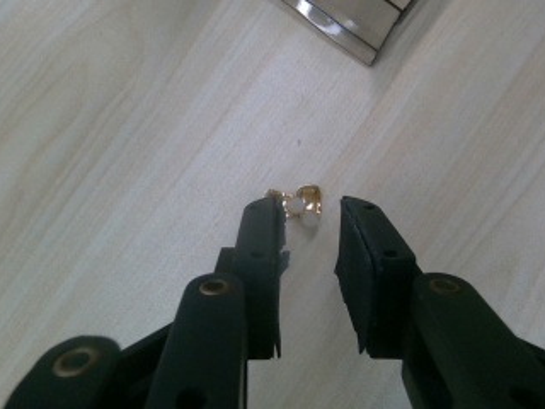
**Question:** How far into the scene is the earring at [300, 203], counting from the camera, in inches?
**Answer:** The earring at [300, 203] sits about 5.6 in away.

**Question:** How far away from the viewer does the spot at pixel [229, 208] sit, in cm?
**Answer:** I'd say 14.3 cm.

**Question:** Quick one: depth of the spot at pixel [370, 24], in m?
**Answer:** 0.148 m.

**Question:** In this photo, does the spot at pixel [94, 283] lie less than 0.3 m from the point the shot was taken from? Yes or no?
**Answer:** Yes

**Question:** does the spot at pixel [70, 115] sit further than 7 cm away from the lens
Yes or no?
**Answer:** Yes

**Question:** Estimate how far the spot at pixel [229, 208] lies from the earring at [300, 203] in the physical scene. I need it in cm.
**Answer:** 2.8 cm

